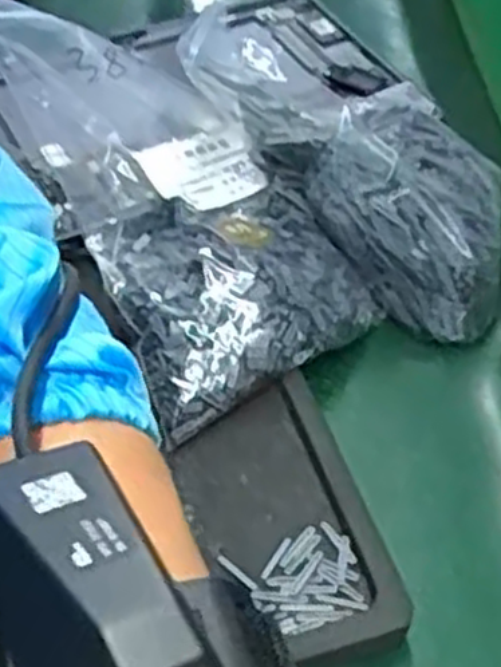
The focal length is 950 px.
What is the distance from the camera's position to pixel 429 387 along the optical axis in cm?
43.9

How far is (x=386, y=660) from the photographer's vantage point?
33.9 centimetres

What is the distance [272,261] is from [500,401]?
0.401 feet

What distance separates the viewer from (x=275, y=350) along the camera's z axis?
404 millimetres

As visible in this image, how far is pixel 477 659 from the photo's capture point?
1.124 ft

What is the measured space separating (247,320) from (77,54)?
0.514ft

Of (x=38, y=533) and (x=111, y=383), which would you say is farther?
(x=111, y=383)

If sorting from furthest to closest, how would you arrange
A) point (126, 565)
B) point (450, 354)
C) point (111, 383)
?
point (450, 354) → point (111, 383) → point (126, 565)

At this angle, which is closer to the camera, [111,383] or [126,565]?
[126,565]

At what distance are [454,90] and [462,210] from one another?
0.21 m

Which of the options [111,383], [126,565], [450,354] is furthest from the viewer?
[450,354]

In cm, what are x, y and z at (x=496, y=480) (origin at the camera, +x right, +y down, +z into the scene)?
(10.5, 6.3, 39.8)

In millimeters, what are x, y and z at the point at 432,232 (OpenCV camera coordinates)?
(84, -46, 436)

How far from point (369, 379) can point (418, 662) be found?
14.3 cm

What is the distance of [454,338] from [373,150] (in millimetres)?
95

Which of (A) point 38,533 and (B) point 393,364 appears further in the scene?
(B) point 393,364

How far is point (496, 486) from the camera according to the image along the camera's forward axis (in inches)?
15.55

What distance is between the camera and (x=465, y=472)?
1.325 ft

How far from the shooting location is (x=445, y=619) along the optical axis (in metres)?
0.35

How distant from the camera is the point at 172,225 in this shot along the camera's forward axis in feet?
1.42

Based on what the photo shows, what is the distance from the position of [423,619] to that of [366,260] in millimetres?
170

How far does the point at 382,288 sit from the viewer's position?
450 millimetres

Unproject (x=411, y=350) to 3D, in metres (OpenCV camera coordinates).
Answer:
(0.078, 0.008, 0.453)
